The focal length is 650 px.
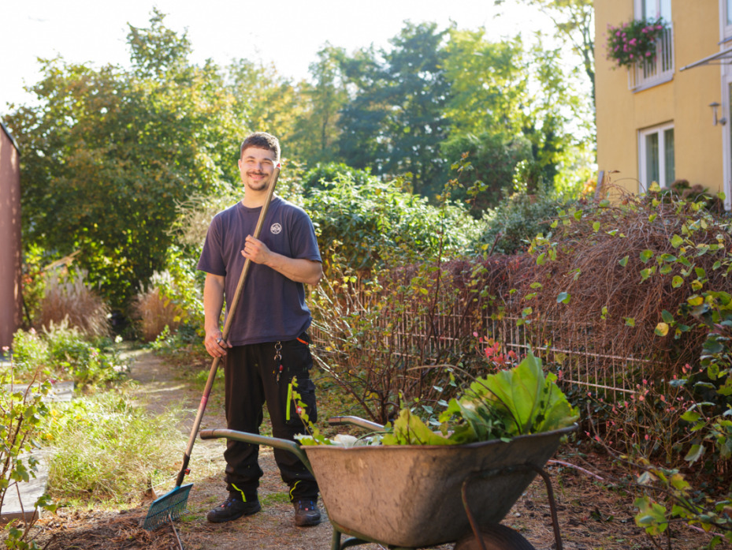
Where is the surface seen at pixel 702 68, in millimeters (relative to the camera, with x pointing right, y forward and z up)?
(4874, 9565, 2992)

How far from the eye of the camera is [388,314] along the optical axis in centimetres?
540

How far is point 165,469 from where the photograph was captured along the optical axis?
416 centimetres

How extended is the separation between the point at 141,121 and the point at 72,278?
424cm

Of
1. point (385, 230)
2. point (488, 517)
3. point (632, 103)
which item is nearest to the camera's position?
point (488, 517)

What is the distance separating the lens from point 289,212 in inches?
137

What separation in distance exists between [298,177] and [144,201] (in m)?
5.37

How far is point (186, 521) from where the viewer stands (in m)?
3.41

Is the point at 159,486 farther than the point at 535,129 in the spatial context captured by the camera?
No

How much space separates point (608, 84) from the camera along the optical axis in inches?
469

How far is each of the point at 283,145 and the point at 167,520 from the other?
30.8m

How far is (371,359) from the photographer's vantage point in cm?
490

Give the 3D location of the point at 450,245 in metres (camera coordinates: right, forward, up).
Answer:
(1.03, 7.99, 0.36)

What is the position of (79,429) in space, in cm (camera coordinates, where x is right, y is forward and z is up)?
(-193, 437, -104)

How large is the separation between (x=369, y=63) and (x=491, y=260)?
105 ft

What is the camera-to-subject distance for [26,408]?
2717 millimetres

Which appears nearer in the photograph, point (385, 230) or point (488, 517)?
point (488, 517)

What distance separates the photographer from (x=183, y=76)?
1517cm

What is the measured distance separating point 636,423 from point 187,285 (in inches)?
254

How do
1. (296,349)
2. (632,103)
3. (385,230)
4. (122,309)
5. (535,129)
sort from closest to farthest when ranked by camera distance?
(296,349)
(385,230)
(632,103)
(122,309)
(535,129)

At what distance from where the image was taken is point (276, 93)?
31.8m

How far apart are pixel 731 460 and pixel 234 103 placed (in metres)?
14.7
